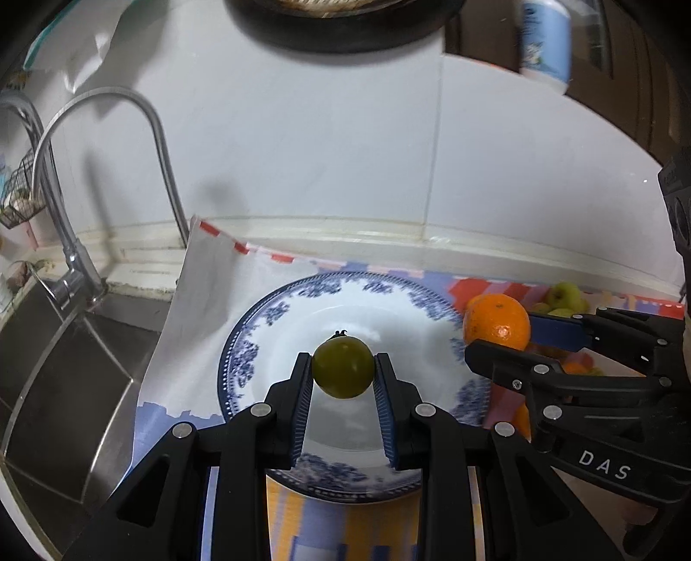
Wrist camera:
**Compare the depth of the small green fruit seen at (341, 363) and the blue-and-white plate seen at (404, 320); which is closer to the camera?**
The small green fruit sits closer.

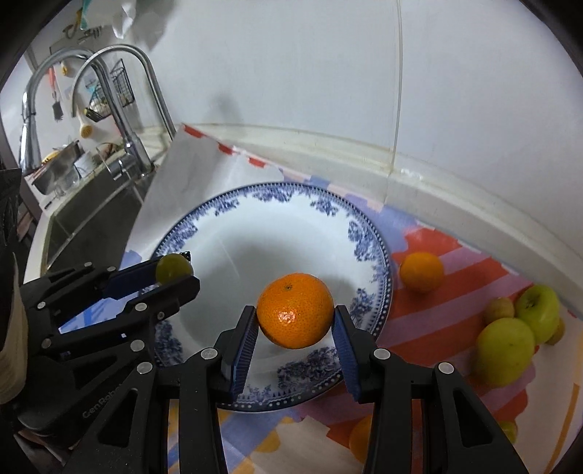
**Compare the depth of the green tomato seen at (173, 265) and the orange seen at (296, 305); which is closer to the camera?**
The orange sits closer.

